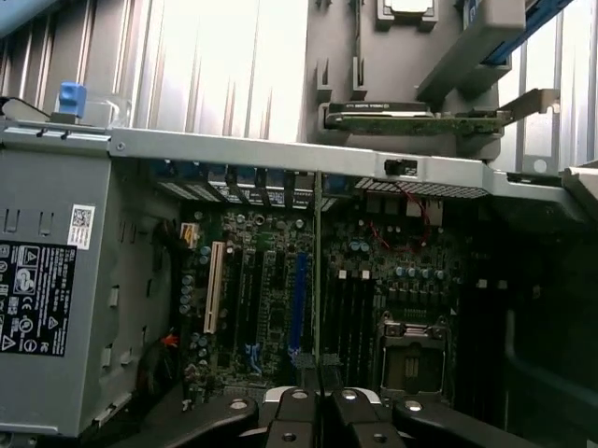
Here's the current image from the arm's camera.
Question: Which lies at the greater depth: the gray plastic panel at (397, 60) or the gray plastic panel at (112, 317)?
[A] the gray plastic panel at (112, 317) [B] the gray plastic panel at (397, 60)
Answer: [B]

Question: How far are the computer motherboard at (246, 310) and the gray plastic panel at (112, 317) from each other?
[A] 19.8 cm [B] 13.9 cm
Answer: [B]

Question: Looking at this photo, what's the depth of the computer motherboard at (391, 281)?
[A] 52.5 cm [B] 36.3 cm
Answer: [B]

